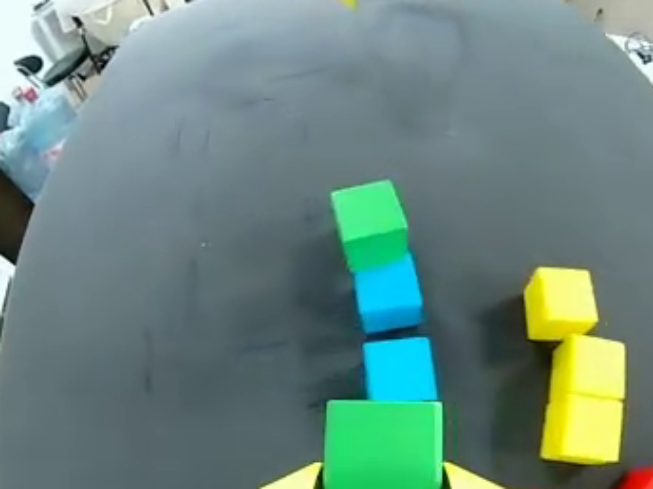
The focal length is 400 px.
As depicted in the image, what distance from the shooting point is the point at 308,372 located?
0.684ft

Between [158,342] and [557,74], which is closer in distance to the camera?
[158,342]

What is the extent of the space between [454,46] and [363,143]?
181 mm

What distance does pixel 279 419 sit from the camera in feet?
0.644

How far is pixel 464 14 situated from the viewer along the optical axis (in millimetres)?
414

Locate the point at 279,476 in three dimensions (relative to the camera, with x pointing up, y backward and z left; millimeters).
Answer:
(-117, -179, 27)

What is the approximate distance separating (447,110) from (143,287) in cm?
26.9

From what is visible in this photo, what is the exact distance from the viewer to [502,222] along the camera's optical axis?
241mm

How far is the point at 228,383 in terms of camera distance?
0.696 ft

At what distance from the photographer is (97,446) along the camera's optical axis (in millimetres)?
202

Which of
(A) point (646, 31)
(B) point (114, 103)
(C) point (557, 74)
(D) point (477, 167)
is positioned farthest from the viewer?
(A) point (646, 31)

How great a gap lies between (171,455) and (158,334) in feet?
0.256

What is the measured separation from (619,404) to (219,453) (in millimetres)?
209

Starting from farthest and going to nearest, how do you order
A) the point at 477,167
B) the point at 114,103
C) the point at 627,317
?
the point at 114,103 > the point at 477,167 > the point at 627,317

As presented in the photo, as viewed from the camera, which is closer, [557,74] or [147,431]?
[147,431]

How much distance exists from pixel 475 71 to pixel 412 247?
215mm

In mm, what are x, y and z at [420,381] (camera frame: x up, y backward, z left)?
(-61, -166, -41)

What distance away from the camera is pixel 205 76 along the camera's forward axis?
406 mm

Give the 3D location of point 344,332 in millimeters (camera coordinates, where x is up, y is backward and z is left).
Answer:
(-49, -218, -10)

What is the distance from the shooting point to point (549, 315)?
0.173 metres

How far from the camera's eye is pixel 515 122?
0.294m

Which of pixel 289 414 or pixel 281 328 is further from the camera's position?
pixel 281 328

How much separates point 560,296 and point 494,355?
49 millimetres
